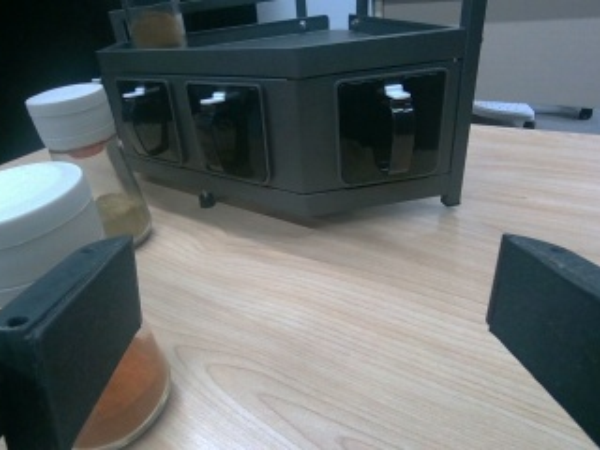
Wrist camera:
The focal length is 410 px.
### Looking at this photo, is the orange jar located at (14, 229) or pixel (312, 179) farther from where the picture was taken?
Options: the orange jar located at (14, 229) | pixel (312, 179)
pixel (312, 179)

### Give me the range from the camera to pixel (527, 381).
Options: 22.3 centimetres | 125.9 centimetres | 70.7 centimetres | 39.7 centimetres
22.3 centimetres

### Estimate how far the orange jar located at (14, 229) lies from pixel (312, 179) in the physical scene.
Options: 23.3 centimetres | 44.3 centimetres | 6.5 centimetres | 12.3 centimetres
23.3 centimetres

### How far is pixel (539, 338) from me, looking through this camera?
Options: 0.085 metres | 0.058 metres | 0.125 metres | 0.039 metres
0.085 metres

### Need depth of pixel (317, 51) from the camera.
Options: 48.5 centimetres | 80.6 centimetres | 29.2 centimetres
29.2 centimetres

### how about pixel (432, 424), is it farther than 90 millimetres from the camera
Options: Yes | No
Yes

